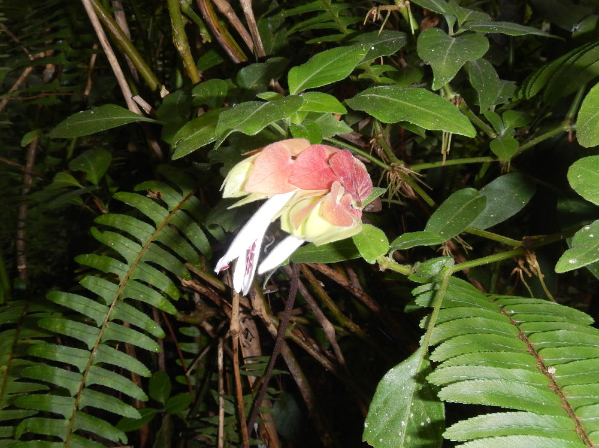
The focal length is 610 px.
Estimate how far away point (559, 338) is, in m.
0.201
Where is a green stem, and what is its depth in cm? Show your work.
Pixel: (517, 251)
Opposite edges: (453, 270), (578, 229)
Span in pixels = √((578 - 453)² + (270 - 229)²) = 132 px
Actual span ≈ 5.1 cm
Distance = focal length · actual span / span in pixels = 610 · 5.1 / 132 = 23.6 cm
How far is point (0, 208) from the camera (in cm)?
36.8
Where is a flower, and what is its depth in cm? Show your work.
Pixel: (294, 200)
Opposite edges: (215, 269), (355, 158)
Span in pixels = √((355 - 215)² + (269 - 158)²) = 179 px
Actual span ≈ 5.3 cm
Distance = focal length · actual span / span in pixels = 610 · 5.3 / 179 = 18.1 cm
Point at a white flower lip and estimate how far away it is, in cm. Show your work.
Pixel: (251, 243)
Opposite edges: (233, 288), (280, 194)
Span in pixels = √((280 - 233)² + (288 - 194)²) = 105 px
Actual span ≈ 3.3 cm
Distance = focal length · actual span / span in pixels = 610 · 3.3 / 105 = 19.2 cm
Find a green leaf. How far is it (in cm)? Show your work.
Pixel: (411, 108)
Opposite edges: (347, 100), (471, 124)
Span in pixels = √((471 - 347)² + (124 - 100)²) = 126 px
Actual span ≈ 4.1 cm
Distance = focal length · actual span / span in pixels = 610 · 4.1 / 126 = 19.8 cm
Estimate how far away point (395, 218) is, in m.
0.363
